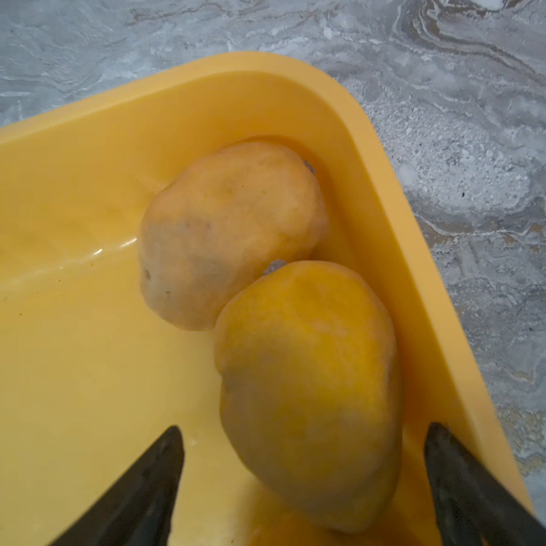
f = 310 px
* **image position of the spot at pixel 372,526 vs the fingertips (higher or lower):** Lower.
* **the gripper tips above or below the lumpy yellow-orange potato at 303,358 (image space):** Below.
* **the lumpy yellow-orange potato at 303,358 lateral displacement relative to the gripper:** 0.002 meters left.
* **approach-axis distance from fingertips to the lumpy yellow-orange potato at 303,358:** 0.007 meters.
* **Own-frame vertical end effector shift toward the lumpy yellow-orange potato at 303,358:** Up.
